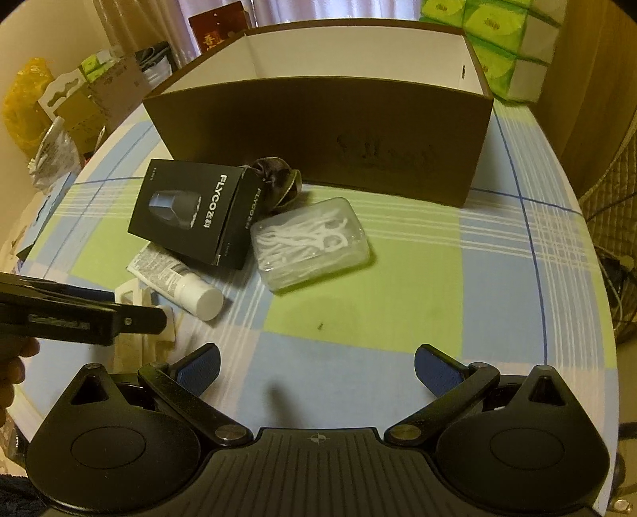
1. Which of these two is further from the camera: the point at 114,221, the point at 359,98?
point at 114,221
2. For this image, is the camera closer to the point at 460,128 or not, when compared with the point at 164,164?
Yes.
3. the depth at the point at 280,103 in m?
0.219
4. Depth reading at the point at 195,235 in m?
0.223
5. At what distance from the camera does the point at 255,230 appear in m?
0.241
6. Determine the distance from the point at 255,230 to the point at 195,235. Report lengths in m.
0.050
